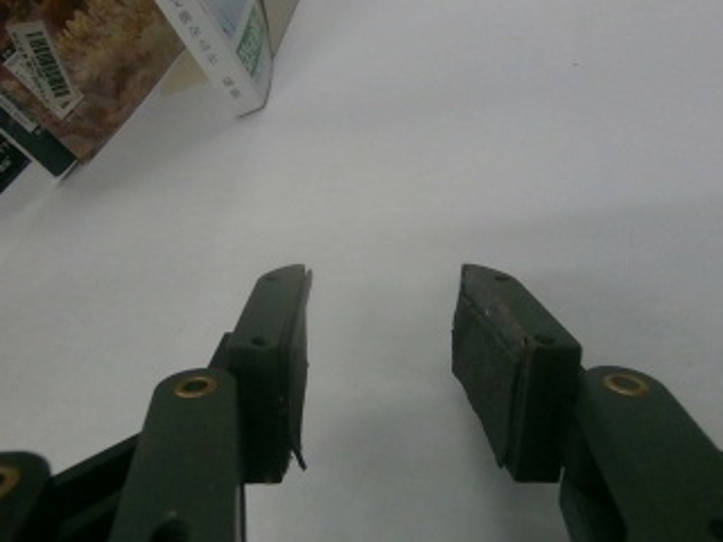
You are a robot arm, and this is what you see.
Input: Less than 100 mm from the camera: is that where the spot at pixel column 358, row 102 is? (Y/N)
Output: N.
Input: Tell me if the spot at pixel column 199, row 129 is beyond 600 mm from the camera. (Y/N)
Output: N.
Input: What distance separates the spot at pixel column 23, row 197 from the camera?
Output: Roughly 284 mm.
